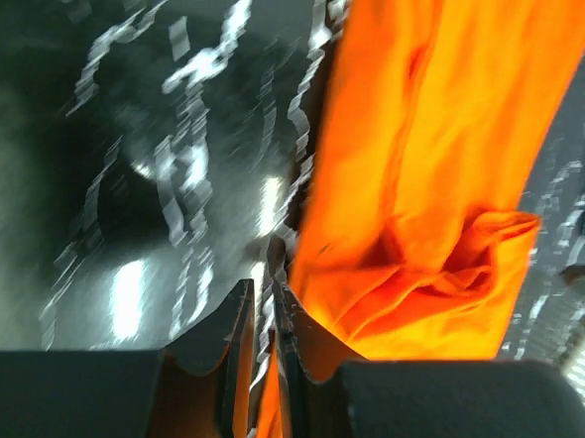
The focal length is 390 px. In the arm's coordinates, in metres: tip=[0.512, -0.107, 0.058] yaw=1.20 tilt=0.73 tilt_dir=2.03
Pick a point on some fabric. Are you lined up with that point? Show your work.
Fabric: at (447, 88)
Where the gripper would land if lowered vertically: (222, 257)
Offset right in the picture ≈ 0.118 m
Offset up in the picture ≈ 0.077 m
Picture right, in the arm's axes = (cos(yaw), sin(yaw)) = (cos(1.20), sin(1.20)) = (0.362, 0.932)
Picture up, in the arm's axes = (-sin(yaw), cos(yaw)) = (-0.932, 0.362)
Move = offset right × picture right + offset up × picture up = 0.118 × (0.362, 0.932) + 0.077 × (-0.932, 0.362) = (-0.029, 0.138) m
Goal = tip + move = (0.512, -0.107) + (-0.029, 0.138) = (0.483, 0.031) m
Length of the move = √((-0.029)² + 0.138²) = 0.141 m
Lined up (within 0.02 m)? 0.141 ≥ 0.02, so no
